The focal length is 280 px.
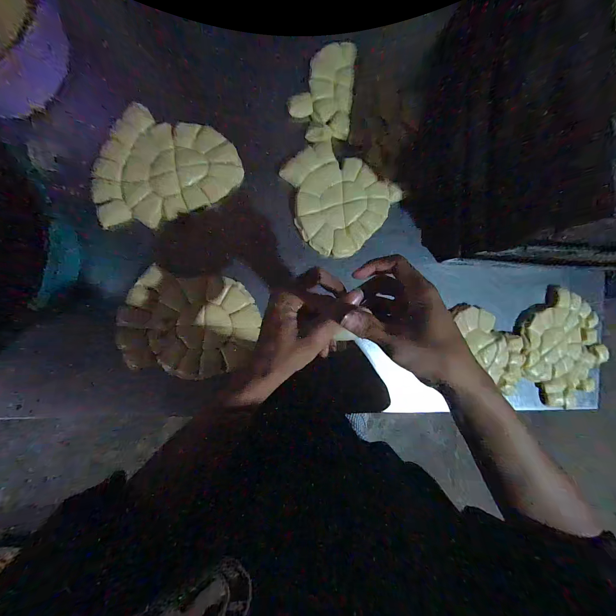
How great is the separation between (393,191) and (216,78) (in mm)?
342

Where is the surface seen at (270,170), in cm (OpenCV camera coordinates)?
(-6.4, -23.5, 47.7)

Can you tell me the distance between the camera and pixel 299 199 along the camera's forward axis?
482 millimetres

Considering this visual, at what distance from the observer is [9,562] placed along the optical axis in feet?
0.705

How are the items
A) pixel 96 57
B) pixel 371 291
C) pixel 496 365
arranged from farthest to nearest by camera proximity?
pixel 496 365, pixel 96 57, pixel 371 291

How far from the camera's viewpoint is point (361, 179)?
49.5cm

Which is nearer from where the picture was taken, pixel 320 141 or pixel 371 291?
pixel 371 291

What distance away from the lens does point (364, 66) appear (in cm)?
48.3

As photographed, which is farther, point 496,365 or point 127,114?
point 496,365

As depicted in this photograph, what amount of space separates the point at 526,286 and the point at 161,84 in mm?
741

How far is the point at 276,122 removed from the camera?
47.4 centimetres

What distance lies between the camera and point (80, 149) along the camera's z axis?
1.333ft

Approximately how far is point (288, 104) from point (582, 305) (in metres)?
0.720

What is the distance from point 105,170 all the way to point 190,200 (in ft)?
0.407

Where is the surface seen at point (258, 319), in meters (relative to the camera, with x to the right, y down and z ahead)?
(-0.083, 0.020, 0.472)

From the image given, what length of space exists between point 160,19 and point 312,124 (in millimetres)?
253

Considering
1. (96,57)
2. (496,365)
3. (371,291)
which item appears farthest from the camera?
(496,365)

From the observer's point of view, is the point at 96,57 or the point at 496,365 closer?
the point at 96,57

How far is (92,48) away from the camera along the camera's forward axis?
0.389m

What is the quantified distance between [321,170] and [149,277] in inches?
13.36

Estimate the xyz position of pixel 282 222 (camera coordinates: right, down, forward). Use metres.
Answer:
(-0.045, -0.148, 0.482)

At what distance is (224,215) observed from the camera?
0.468m

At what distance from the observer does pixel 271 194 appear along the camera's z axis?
0.477m
